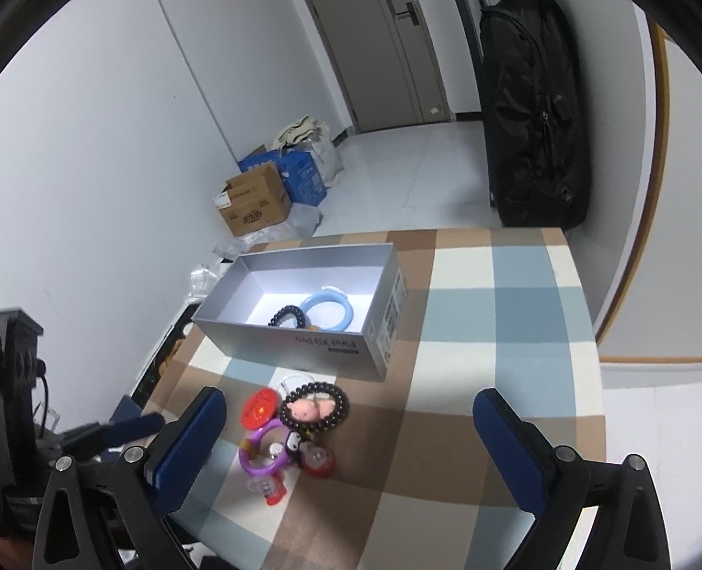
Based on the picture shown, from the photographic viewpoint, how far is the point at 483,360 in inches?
8.08

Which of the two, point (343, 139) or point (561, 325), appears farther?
point (343, 139)

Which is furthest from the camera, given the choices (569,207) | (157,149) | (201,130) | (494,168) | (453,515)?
(201,130)

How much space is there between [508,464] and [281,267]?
28.1 centimetres

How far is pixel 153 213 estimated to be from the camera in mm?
921

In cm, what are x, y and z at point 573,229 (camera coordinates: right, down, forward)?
(44.3, -11.9, 46.0)

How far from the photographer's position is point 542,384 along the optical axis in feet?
0.565

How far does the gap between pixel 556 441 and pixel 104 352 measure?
1154 mm

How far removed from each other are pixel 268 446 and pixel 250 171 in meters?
1.242

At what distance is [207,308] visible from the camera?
275 millimetres

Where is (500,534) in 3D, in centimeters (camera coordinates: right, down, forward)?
(8.9, 14.5, 11.0)

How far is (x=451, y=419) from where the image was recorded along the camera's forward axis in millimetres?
181

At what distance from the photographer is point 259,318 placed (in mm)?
325

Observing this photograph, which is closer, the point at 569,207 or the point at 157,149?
the point at 569,207

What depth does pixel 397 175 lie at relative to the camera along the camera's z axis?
150.2 cm

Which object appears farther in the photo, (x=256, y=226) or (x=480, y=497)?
(x=256, y=226)

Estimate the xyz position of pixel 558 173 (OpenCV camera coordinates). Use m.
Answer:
(0.306, -0.171, 0.337)

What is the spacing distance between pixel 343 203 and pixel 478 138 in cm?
107.2

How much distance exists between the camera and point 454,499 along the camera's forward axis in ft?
0.453

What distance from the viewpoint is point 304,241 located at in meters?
0.419

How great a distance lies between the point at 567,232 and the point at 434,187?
87.4 centimetres

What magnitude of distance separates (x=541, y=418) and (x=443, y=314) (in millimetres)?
124

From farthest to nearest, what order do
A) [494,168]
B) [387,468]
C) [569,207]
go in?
[494,168], [569,207], [387,468]
